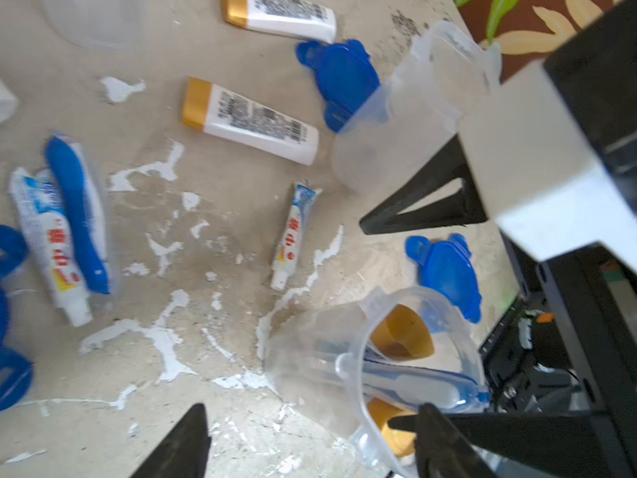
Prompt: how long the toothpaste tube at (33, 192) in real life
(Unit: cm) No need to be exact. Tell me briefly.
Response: The maximum extent of the toothpaste tube at (33, 192) is roughly 10 cm.

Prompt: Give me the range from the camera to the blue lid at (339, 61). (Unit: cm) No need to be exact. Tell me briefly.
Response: Along the camera's viewing axis, the blue lid at (339, 61) is 36 cm out.

